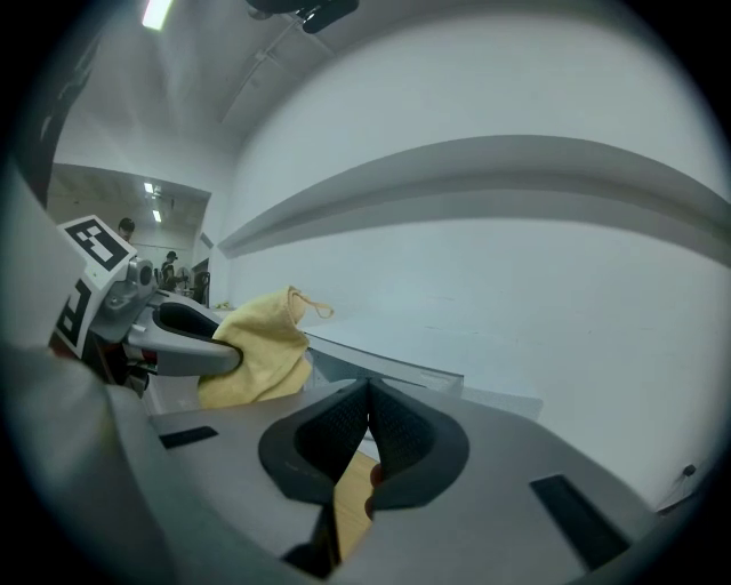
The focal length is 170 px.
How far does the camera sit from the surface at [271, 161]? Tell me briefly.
Somewhere near 0.876 metres.
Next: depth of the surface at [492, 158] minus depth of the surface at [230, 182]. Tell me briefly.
Looks like -1.087 metres.
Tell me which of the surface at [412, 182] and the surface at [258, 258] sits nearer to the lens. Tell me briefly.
The surface at [412, 182] is nearer the lens.
